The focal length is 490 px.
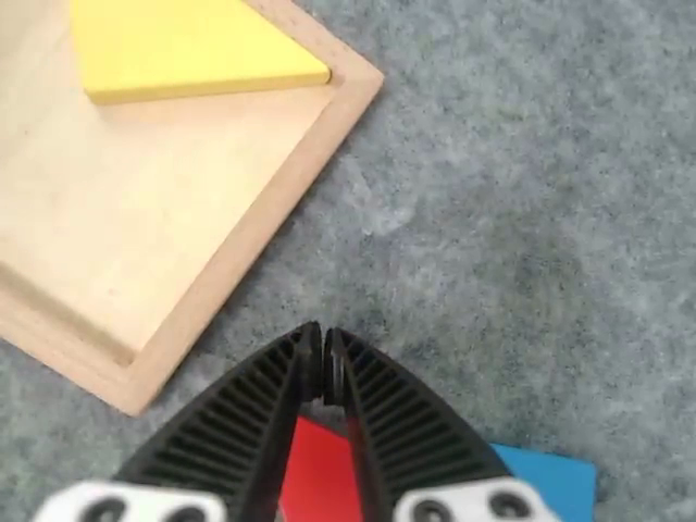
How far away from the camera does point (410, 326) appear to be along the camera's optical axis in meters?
0.156

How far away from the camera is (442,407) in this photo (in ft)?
0.318

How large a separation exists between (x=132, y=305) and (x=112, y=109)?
2.23 inches

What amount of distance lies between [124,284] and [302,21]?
3.68 inches

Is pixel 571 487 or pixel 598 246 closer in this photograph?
pixel 571 487

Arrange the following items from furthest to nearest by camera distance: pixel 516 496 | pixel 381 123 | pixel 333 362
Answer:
pixel 381 123 → pixel 333 362 → pixel 516 496

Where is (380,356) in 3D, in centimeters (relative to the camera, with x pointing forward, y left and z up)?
(11.4, -0.5, -2.2)

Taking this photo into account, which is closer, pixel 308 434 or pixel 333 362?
pixel 333 362

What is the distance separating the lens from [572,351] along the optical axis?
0.545 ft

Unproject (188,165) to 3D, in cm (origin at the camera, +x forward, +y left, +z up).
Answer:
(14.4, 5.0, 2.8)

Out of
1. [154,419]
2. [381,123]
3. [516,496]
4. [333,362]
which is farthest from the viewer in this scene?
[381,123]

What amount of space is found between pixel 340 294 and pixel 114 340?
0.065 metres

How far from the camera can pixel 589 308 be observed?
16.9 cm

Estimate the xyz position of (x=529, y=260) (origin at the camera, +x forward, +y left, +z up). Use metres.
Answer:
(0.166, -0.058, 0.000)

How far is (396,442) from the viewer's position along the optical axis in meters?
0.089

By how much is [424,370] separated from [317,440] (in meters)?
0.040

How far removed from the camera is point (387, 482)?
8.1cm

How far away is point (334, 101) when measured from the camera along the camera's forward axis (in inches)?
5.88

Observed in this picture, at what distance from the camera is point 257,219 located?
143 mm

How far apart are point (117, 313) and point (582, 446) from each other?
151 millimetres

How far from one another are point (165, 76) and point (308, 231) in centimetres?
5.9

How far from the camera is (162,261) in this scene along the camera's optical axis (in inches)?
5.51
